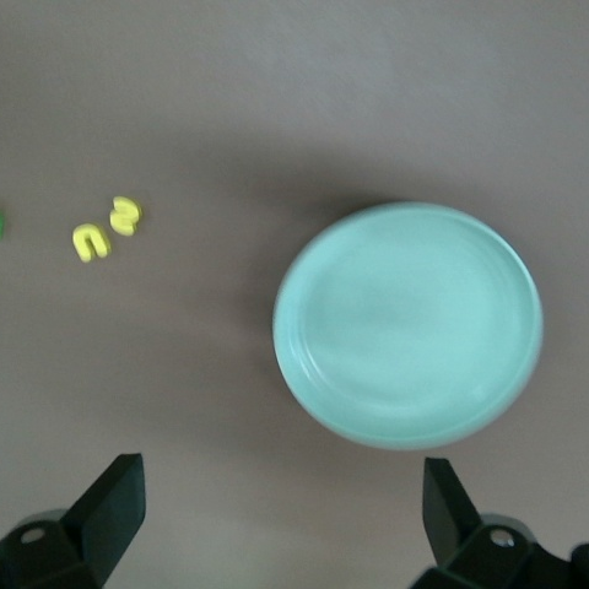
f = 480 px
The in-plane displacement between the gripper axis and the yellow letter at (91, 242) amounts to 165 mm left and 78 mm up.
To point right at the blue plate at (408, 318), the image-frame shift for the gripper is up.
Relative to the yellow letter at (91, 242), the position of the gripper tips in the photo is lower.
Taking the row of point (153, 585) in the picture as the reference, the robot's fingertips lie above it.
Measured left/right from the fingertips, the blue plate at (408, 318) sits 82 mm right.
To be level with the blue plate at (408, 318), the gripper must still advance 213 mm.
